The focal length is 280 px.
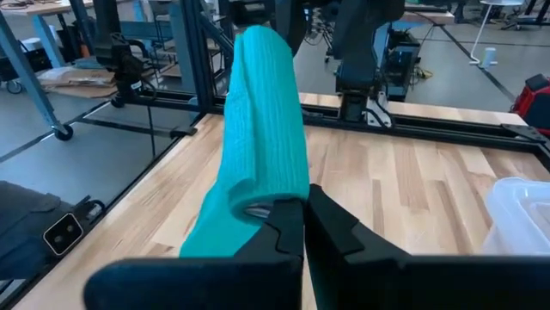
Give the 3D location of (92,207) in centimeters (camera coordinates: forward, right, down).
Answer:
(41.8, -27.6, 8.3)

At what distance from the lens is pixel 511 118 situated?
0.655m

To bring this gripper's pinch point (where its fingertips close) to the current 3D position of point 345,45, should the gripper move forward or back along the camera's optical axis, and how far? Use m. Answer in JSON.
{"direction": "forward", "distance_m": 0.053}

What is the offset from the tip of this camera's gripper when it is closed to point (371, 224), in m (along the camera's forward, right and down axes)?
(0.305, 0.136, 0.088)

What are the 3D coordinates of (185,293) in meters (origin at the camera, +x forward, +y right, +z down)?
(0.034, -0.011, 0.017)

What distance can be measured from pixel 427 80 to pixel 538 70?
1378mm

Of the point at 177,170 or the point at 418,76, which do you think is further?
the point at 418,76

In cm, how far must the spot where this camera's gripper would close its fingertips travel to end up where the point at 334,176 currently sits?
41.0

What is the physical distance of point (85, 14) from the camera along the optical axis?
2.033 m

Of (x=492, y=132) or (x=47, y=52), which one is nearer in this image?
(x=492, y=132)

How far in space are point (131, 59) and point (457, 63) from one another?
12.509 feet

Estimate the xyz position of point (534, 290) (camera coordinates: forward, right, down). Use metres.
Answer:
(0.034, 0.032, 0.017)

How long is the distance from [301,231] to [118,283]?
44 mm

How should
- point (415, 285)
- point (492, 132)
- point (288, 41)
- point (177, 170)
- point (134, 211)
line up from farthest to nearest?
point (492, 132)
point (177, 170)
point (134, 211)
point (288, 41)
point (415, 285)

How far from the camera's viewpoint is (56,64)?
2500mm

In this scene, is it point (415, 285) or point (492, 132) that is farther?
point (492, 132)

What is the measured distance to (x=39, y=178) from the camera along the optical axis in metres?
1.669

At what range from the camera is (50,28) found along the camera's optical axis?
2.403 m

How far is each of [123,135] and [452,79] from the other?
320.9 centimetres

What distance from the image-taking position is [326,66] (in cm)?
329.7

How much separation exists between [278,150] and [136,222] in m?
0.395

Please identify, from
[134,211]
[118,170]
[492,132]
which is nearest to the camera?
[134,211]

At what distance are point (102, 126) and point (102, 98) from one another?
0.547 meters

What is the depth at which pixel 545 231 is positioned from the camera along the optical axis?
0.706 feet

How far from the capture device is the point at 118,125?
2202mm

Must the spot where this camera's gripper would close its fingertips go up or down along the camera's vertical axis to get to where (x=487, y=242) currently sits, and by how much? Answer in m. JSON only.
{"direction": "down", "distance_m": 0.072}

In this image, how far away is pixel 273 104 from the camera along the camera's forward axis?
0.379 feet
